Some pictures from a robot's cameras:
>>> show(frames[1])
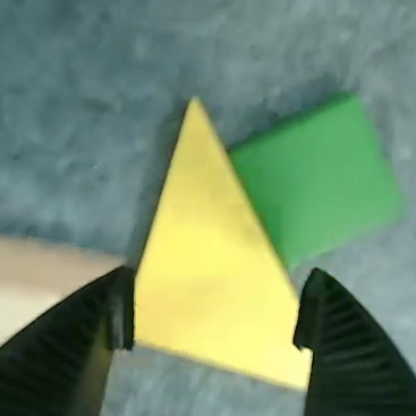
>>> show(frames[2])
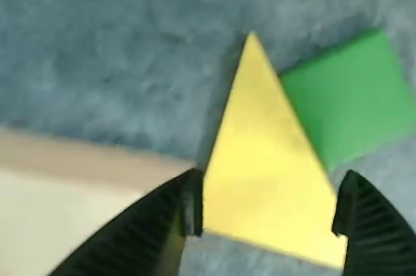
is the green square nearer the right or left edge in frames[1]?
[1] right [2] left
[1]
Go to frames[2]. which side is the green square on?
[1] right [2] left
[1]
